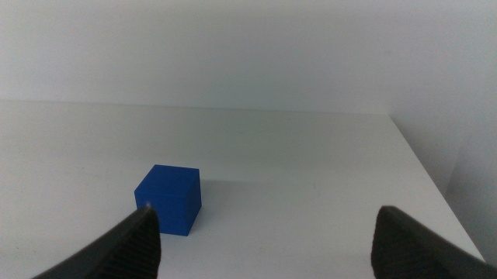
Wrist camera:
### Figure out the distance from the fingertips to the blue cube near 168,199.
23.4 centimetres.

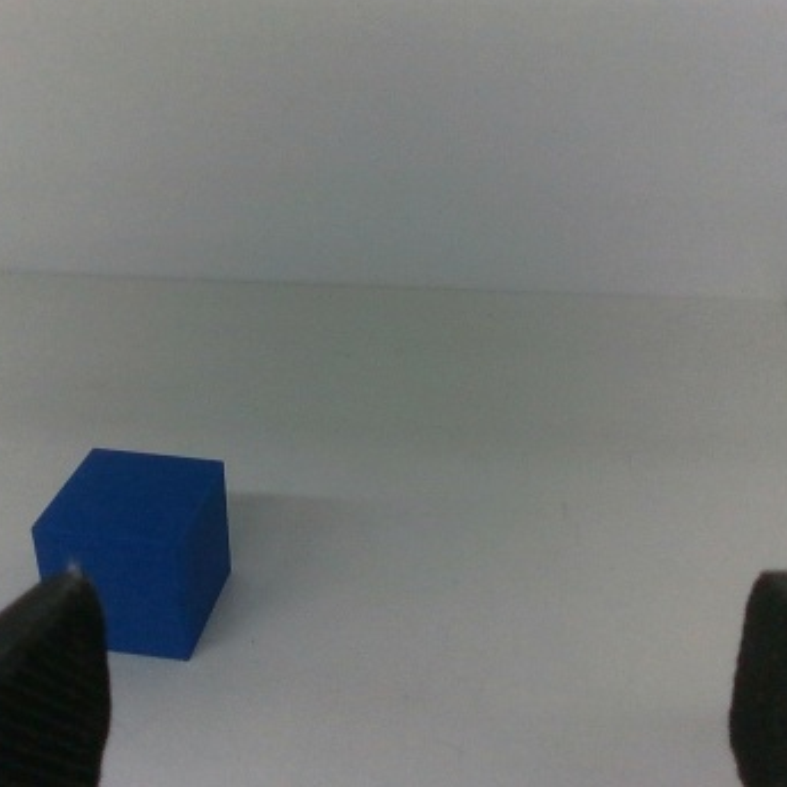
### Figure out the distance from the fingertips to the blue cube near 133,552.
23.3 centimetres.

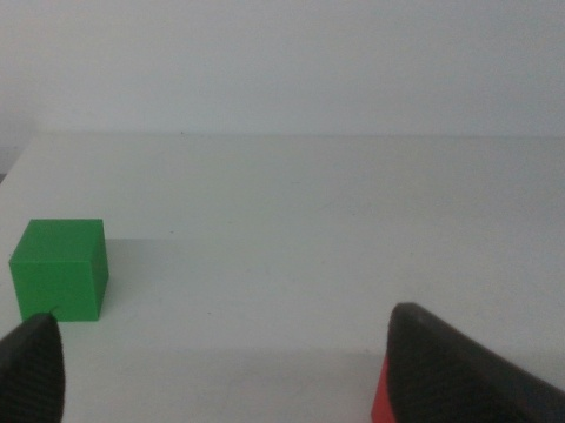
### Figure out the distance from the fingertips to the green cube near 60,269.
24.4 centimetres.

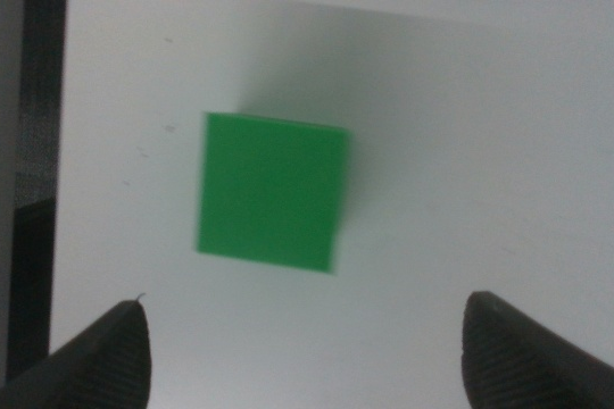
### Figure out the distance from the fingertips to the green cube near 273,190.
7.4 centimetres.

